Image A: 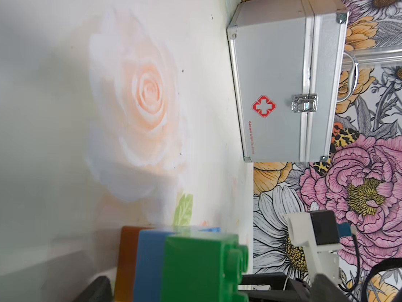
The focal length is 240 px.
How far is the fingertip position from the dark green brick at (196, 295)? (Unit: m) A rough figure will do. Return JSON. {"estimate_m": 0.03}
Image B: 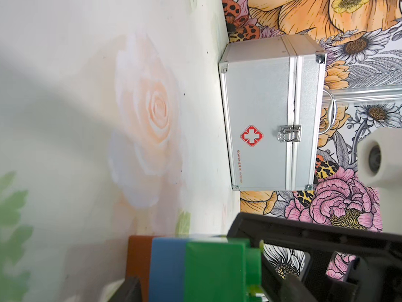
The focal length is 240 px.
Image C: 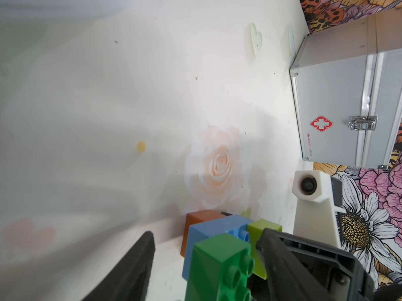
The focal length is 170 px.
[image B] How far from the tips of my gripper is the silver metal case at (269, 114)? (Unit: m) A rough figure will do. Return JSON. {"estimate_m": 0.35}
